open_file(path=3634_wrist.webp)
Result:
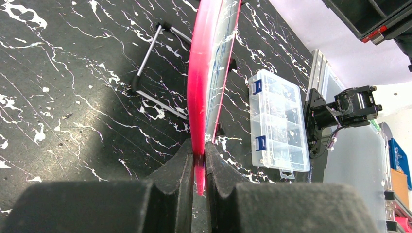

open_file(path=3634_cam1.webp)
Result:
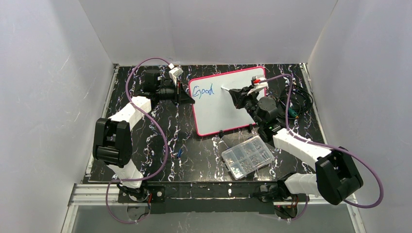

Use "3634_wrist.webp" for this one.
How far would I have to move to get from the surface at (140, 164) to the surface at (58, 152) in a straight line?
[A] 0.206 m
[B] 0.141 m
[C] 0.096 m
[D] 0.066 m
C
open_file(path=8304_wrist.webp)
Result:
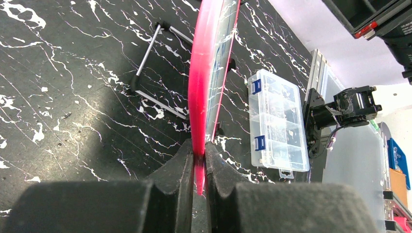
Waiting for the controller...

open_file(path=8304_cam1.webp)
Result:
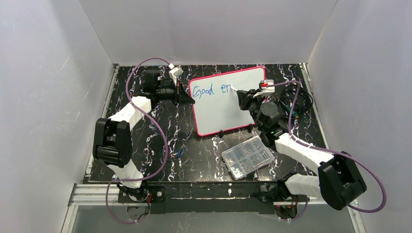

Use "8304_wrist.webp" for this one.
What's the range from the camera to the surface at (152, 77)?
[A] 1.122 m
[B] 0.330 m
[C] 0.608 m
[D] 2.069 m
B
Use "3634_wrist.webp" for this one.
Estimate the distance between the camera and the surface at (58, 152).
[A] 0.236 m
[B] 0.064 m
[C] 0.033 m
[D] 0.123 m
A
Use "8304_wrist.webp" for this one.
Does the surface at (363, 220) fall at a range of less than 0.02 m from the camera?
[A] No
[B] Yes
A
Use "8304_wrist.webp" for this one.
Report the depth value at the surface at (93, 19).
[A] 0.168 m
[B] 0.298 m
B
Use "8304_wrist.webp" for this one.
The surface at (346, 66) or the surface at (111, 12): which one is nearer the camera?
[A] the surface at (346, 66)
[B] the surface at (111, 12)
B
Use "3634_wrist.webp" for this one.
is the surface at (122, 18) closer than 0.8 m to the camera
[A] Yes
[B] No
A
